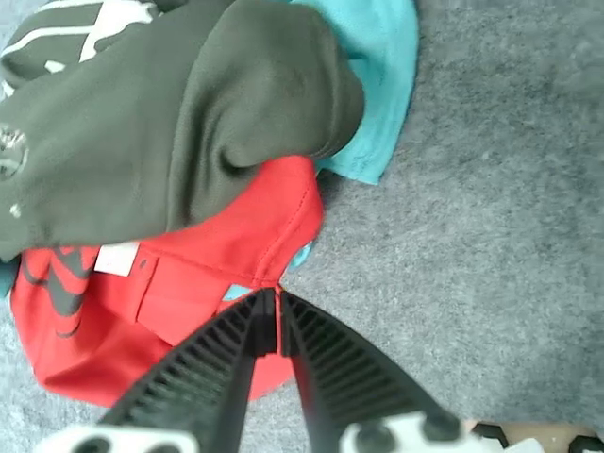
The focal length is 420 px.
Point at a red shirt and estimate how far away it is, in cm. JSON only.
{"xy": [218, 256], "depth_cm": 20.4}
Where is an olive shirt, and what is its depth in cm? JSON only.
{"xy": [190, 124], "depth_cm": 16.8}
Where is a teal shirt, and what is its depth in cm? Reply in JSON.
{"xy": [377, 57], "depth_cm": 21.7}
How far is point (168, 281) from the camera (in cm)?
22.3
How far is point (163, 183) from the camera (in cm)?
17.4
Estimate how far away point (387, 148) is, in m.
0.235
